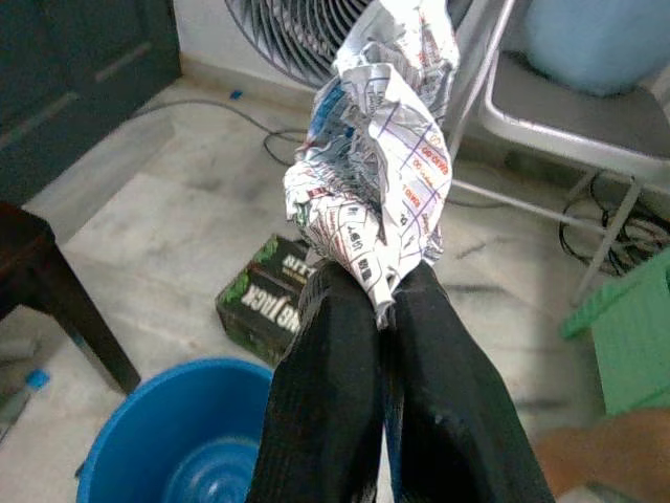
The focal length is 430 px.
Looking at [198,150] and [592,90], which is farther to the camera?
[198,150]

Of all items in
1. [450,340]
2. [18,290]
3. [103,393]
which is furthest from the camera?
[103,393]

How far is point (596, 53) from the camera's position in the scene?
33.12 inches

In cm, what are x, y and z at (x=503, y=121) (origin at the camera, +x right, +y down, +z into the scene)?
(30.8, -23.6, 77.5)

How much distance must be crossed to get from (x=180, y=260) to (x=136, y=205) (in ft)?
0.662

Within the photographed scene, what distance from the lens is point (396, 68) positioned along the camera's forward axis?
3.43 inches

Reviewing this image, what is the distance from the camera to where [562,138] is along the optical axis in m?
0.760

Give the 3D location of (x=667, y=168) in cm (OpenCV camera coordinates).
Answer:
(58.2, -14.3, 74.0)

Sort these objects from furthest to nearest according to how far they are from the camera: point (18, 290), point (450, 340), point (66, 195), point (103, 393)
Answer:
1. point (66, 195)
2. point (103, 393)
3. point (18, 290)
4. point (450, 340)

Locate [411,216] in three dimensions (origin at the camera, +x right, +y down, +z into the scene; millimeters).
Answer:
(14, -6, 79)

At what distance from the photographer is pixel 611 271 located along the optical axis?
106.2cm

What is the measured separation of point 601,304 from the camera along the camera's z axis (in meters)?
0.843

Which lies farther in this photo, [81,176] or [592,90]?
[81,176]

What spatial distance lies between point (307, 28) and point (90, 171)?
2.841 feet

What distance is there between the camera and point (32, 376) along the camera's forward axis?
0.750 meters

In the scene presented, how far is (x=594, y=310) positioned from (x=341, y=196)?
3.103ft

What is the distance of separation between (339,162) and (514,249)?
106.9 cm

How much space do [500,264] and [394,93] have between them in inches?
40.76

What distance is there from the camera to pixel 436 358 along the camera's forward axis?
6.0cm

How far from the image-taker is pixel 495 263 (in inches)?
40.73

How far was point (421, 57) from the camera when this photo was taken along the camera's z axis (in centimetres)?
8.8

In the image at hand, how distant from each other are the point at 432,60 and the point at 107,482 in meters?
0.575

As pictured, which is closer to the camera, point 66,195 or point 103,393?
point 103,393
